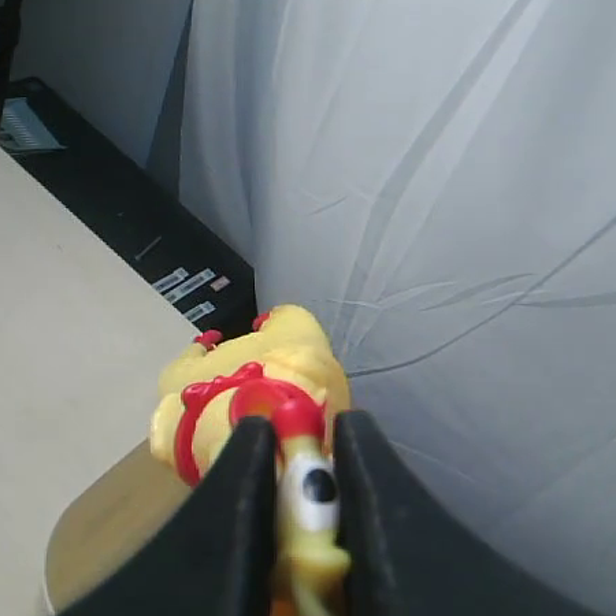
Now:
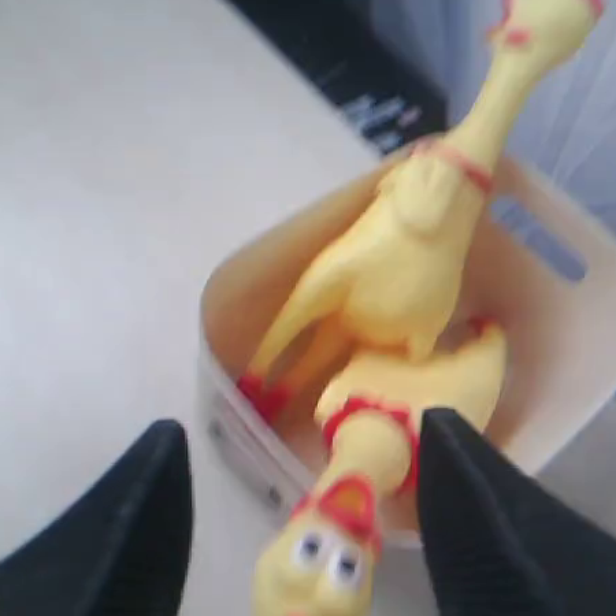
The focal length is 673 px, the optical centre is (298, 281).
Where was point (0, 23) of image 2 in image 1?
out of view
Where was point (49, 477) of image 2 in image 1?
out of view
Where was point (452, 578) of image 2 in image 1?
on the gripper
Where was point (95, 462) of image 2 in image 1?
out of view
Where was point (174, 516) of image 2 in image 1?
on the gripper
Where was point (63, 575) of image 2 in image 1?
on the gripper
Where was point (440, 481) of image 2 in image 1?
on the gripper
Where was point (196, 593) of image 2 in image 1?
on the gripper
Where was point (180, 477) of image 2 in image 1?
on the gripper
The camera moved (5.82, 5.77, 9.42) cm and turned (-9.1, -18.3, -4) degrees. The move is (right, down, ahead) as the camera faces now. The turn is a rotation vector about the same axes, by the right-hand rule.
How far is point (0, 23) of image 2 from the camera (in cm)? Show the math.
Match in image 1: out of view, so can't triangulate
Depth: about 53.5 cm
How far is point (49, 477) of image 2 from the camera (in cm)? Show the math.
Match in image 1: out of view, so can't triangulate
Depth: about 38.5 cm
